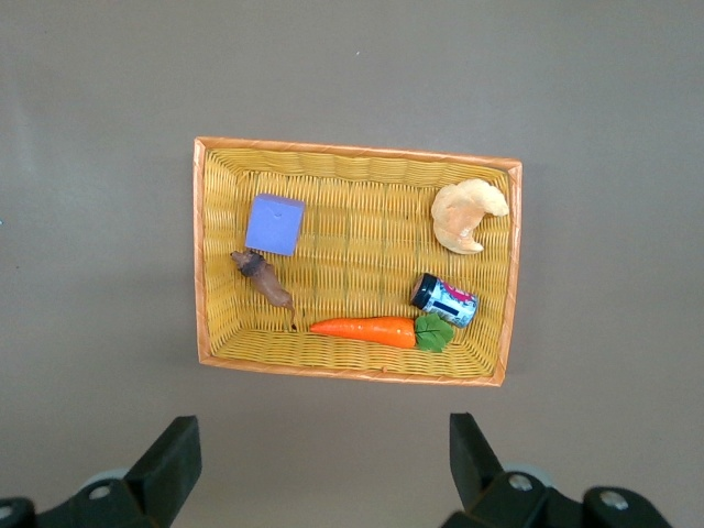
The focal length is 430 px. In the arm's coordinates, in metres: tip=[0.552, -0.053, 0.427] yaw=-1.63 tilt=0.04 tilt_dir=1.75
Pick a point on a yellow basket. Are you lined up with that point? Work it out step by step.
Yellow basket: pixel (352, 152)
Where the gripper would land: (355, 270)
Offset right in the picture ≈ 0.000 m
Offset up in the picture ≈ 0.149 m
Picture right, in the arm's axes = (cos(yaw), sin(yaw)) = (cos(-1.63), sin(-1.63)) = (-0.059, -0.998)
Picture up, in the arm's axes = (-sin(yaw), cos(yaw)) = (0.998, -0.059)
Move = offset right × picture right + offset up × picture up = 0.000 × (-0.059, -0.998) + 0.149 × (0.998, -0.059) = (0.149, -0.009) m
Target = tip + move = (0.552, -0.053) + (0.149, -0.009) = (0.701, -0.062) m
Distance to move = √(0.149² + (-0.009)²) = 0.149 m
Lined up (within 0.02 m)? 0.149 ≥ 0.02, so no
